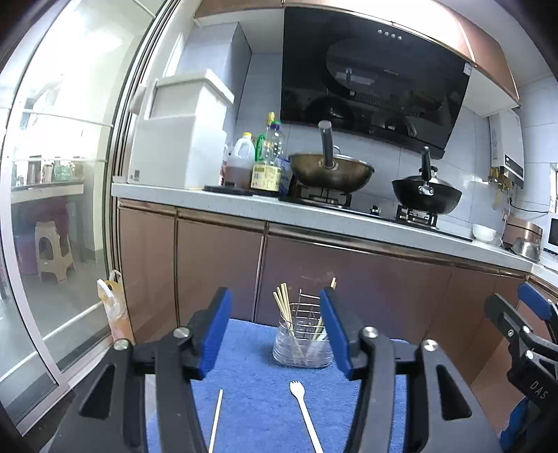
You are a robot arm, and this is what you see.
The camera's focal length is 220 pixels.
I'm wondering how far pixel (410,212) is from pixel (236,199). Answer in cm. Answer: 69.6
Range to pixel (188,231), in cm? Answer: 55.8
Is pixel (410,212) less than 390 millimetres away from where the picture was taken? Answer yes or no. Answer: No.
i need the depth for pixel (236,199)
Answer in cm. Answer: 51.2
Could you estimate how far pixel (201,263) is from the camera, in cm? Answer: 57.2
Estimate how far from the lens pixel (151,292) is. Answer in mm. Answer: 627
